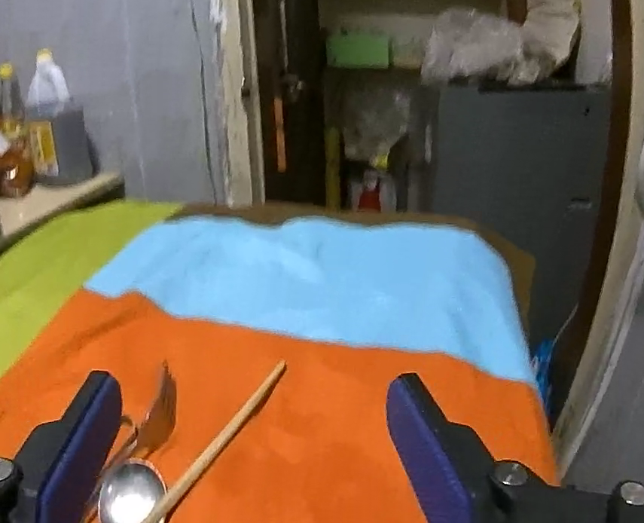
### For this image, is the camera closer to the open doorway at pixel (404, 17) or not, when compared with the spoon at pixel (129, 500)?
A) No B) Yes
A

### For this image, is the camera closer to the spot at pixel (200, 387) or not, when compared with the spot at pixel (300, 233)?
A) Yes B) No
A

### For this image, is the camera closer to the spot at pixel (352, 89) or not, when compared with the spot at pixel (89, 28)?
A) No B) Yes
A

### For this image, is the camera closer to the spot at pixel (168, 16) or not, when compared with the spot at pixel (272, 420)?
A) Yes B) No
B

